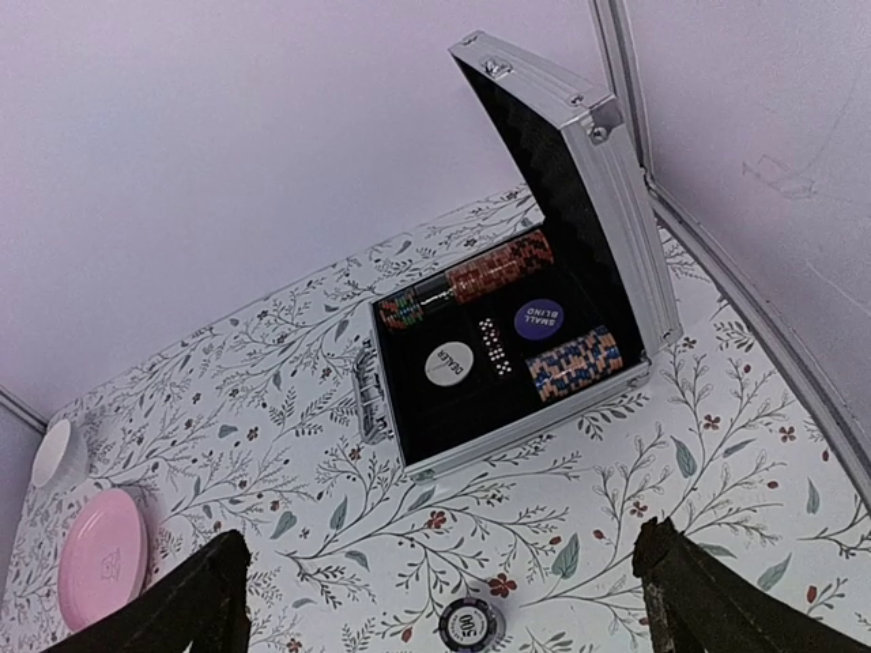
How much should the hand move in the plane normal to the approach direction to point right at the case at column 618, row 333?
Right: 13.7cm, down: 6.3cm.
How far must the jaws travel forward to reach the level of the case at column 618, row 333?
Approx. 23.8cm.
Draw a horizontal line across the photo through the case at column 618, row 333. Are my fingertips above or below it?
Below.
